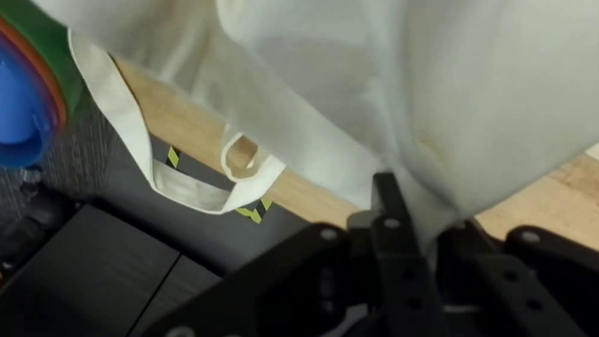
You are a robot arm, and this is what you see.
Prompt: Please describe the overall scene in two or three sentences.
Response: A black robotic gripper at the bottom of the view is pinching a piece of white fabric that fills much of the upper part of the image. A white strap hangs in a loop over a light wooden surface and a dark grey area marked with yellow and black tape. Rounded blue, orange and green items are partly visible at the left edge.

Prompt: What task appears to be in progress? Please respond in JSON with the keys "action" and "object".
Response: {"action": "gripping or handling", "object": "white fabric item with a strap"}

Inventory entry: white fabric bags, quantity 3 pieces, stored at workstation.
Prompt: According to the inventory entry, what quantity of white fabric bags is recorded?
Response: The recorded quantity is 3 pieces.

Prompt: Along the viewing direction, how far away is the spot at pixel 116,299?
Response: 80.4 inches

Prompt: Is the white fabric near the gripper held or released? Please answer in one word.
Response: Held

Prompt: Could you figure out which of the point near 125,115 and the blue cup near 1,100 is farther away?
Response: the point near 125,115

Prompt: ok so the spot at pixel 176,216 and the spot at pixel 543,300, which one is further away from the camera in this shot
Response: the spot at pixel 176,216

